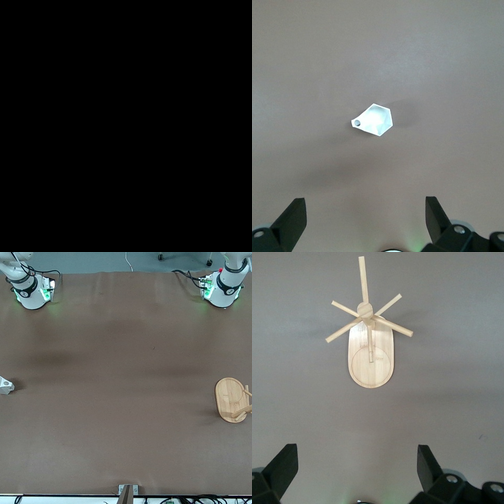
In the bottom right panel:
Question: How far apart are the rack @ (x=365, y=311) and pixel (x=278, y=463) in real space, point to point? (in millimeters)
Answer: 259 millimeters

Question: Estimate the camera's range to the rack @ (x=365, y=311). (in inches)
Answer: 12.6 inches

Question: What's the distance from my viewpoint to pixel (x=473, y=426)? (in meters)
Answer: 0.664 meters

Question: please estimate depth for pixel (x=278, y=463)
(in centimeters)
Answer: 11.7 centimeters

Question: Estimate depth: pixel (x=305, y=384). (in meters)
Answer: 0.642 meters

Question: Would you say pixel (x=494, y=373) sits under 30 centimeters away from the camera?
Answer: No

